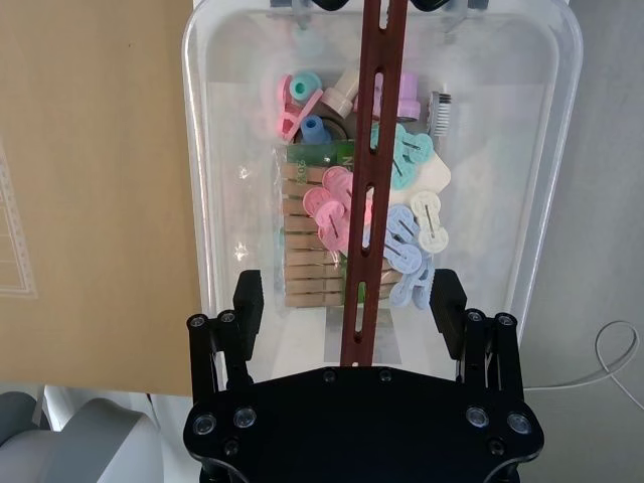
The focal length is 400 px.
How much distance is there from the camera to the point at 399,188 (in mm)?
337

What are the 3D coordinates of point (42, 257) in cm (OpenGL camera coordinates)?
(-31.6, -1.8, -44.6)

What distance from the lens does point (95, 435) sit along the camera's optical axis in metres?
0.512

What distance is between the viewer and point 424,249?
1.123 feet

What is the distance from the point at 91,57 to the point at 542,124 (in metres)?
0.417

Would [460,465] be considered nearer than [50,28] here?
Yes

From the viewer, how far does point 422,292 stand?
0.371 m

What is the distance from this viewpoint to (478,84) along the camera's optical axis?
33.4 cm

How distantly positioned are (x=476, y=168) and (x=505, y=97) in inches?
2.50

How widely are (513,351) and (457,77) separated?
267 millimetres

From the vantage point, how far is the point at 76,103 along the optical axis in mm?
387

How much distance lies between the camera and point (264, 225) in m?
0.370

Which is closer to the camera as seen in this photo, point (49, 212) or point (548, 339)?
point (49, 212)

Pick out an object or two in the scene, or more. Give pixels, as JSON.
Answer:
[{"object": "basket", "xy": [198, 181]}]

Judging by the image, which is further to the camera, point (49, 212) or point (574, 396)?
point (574, 396)

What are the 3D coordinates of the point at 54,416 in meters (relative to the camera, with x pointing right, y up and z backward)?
(-0.387, -0.255, -0.571)

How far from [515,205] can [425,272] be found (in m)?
0.103

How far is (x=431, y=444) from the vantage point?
4.00 inches
